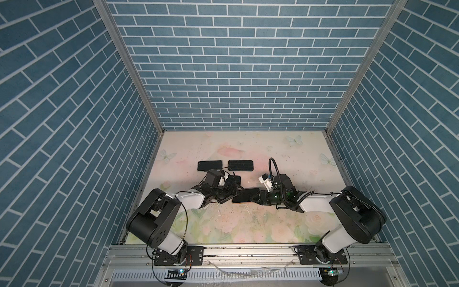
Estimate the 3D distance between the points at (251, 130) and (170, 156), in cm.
56.9
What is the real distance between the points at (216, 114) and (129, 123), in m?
0.498
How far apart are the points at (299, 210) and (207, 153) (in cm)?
64.5
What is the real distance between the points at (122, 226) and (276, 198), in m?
0.760
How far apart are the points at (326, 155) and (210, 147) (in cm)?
74.2
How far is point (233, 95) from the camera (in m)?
1.057
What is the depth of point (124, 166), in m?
0.875
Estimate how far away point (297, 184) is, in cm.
97.2
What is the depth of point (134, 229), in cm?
45.1
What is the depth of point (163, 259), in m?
0.741
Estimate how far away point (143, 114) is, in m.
1.069
